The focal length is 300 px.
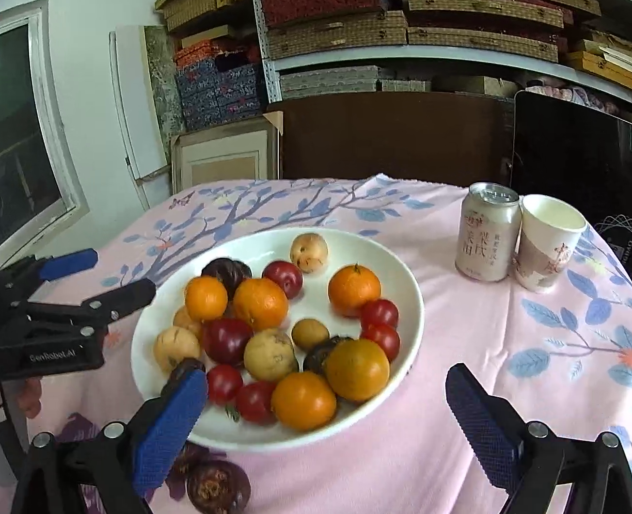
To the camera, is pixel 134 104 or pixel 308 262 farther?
pixel 134 104

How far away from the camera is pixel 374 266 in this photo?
28.6 centimetres

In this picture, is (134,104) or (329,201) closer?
(329,201)

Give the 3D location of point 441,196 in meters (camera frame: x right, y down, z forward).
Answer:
(0.197, -0.099, 0.438)

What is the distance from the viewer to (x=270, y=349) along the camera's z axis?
190mm

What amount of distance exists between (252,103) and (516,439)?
4.666 ft

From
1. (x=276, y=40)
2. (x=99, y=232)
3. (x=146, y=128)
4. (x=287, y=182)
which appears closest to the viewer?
(x=287, y=182)

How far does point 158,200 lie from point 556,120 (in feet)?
5.717

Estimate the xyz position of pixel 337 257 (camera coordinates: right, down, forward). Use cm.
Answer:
(2.2, 0.1, 31.8)

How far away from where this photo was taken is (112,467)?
47mm

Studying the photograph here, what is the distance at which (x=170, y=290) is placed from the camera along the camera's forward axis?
0.288 m

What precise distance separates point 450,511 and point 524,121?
971 millimetres

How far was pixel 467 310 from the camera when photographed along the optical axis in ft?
0.810

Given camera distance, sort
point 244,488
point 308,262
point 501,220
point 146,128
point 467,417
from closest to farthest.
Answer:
point 467,417, point 244,488, point 501,220, point 308,262, point 146,128

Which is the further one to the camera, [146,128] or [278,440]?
[146,128]

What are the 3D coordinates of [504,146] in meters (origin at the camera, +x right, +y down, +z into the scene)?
(0.621, -0.387, 0.805)

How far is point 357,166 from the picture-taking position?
3.518 feet

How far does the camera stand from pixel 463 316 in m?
0.241

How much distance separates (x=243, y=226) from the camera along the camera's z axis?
452mm

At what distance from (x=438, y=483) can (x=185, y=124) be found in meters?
1.743

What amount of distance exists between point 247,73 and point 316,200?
1047mm

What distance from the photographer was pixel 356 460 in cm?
15.5

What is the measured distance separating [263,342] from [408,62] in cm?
116.3
